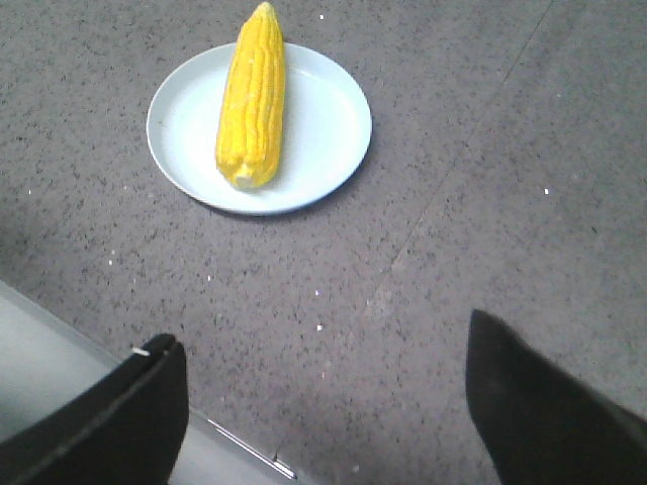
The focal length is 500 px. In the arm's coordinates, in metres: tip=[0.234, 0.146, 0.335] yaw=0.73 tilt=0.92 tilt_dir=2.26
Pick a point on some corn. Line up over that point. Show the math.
Corn: pixel (250, 130)
Going straight down, the gripper lands at: (319, 478)
Offset right in the picture: about -0.049 m
Offset up in the picture: about 0.224 m
Picture right, in the arm's axes = (cos(yaw), sin(yaw)) = (cos(0.73), sin(0.73)) = (0.745, 0.667)
Picture up, in the arm's axes = (-sin(yaw), cos(yaw)) = (-0.667, 0.745)
Move = offset right * picture right + offset up * picture up = -0.049 * (0.745, 0.667) + 0.224 * (-0.667, 0.745) = (-0.186, 0.134) m
Target = tip + move = (0.234, 0.146) + (-0.186, 0.134) = (0.048, 0.280) m
Distance to move = sqrt((-0.186)^2 + 0.134^2) = 0.229 m
Already lined up (within 0.02 m)? 0.229 >= 0.02, so no
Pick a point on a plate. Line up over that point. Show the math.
Plate: pixel (327, 113)
Going straight down, the gripper lands at: (319, 478)
Offset right in the picture: about 0.010 m
Offset up in the picture: about 0.287 m
Picture right, in the arm's axes = (cos(yaw), sin(yaw)) = (cos(0.73), sin(0.73)) = (0.745, 0.667)
Picture up, in the arm's axes = (-sin(yaw), cos(yaw)) = (-0.667, 0.745)
Move = offset right * picture right + offset up * picture up = 0.010 * (0.745, 0.667) + 0.287 * (-0.667, 0.745) = (-0.184, 0.220) m
Target = tip + move = (0.234, 0.146) + (-0.184, 0.220) = (0.050, 0.366) m
Distance to move = sqrt((-0.184)^2 + 0.220^2) = 0.287 m
Already lined up (within 0.02 m)? 0.287 >= 0.02, so no
